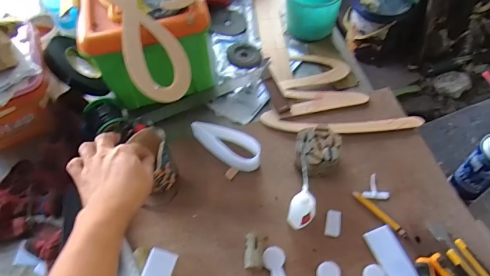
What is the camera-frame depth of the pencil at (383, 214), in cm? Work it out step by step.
Opposite edges: (353, 192), (407, 236)
Actual span across the view ~ 10.7 cm
Span in the image = sqrt((407 - 353)**2 + (236 - 192)**2) = 70 px
Focal length ~ 370 px
Depth = focal length * actual span / span in the image = 370 * 10.7 / 70 = 56.6 cm
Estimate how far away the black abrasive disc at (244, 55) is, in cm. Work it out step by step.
Opposite edges: (226, 55), (262, 55)
Actual span across the view ~ 7.5 cm
Span in the image = 262 - 226 = 36 px
Depth = focal length * actual span / span in the image = 370 * 7.5 / 36 = 77.1 cm
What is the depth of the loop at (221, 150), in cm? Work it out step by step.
Opposite edges: (191, 129), (260, 157)
Actual span across the view ~ 12.6 cm
Span in the image = sqrt((260 - 191)**2 + (157 - 129)**2) = 74 px
Depth = focal length * actual span / span in the image = 370 * 12.6 / 74 = 63.0 cm
